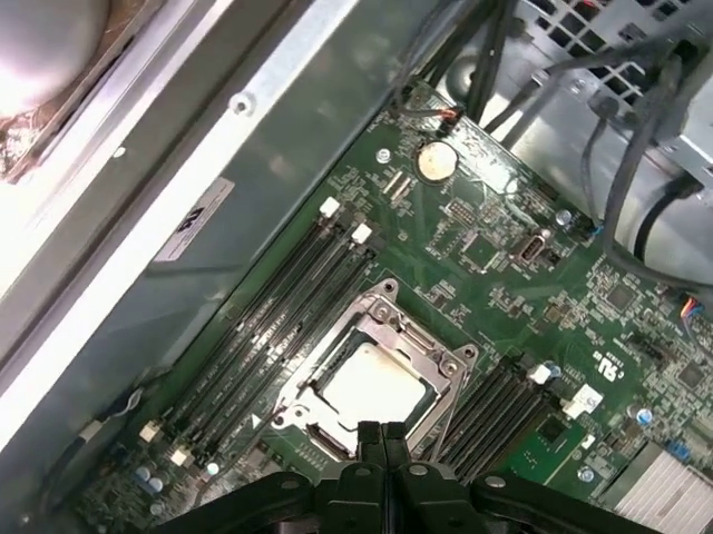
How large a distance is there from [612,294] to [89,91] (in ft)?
1.04

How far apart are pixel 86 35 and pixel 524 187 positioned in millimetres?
249

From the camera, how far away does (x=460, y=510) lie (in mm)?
91

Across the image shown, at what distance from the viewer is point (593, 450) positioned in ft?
0.79

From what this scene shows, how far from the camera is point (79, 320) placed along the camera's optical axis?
0.290ft

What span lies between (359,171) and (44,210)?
7.53 inches

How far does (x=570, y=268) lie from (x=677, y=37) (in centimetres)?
11.1

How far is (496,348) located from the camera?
0.24 metres

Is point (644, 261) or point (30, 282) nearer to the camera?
point (30, 282)

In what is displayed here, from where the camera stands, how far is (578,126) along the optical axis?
9.70 inches

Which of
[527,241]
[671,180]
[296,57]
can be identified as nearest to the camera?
[296,57]

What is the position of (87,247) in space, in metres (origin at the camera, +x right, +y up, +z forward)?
(-0.053, 0.005, 0.087)

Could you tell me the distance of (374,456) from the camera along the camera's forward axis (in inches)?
5.09

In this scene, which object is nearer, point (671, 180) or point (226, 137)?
point (226, 137)

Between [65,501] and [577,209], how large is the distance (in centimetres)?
30.9

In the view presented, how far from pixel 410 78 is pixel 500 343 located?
0.483 ft

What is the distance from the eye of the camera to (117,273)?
88 millimetres

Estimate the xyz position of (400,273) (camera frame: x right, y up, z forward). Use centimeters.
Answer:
(2.5, -0.1, 23.6)

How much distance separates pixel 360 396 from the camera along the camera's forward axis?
23.1 centimetres

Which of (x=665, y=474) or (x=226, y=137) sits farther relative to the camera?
(x=665, y=474)

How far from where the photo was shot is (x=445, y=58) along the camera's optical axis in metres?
0.24

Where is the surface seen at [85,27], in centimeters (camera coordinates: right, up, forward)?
(-14.4, 13.1, 23.4)

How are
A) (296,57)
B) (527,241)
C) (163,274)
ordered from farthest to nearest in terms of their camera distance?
(527,241), (163,274), (296,57)
